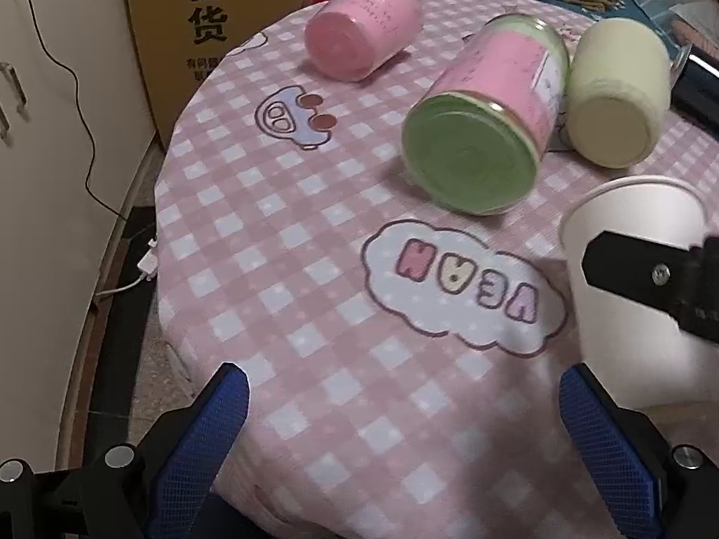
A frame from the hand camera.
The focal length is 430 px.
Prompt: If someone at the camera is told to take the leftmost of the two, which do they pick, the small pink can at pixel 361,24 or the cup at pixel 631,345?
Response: The small pink can

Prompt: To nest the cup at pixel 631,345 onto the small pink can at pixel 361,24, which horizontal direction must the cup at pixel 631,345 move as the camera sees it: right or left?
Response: Left

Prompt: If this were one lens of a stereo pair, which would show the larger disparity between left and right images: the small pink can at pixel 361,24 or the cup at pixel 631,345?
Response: The cup

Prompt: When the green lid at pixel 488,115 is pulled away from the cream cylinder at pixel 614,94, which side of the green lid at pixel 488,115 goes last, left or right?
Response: Right

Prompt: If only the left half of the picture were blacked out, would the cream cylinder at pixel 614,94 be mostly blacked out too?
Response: No

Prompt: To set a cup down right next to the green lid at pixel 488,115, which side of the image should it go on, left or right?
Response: Right

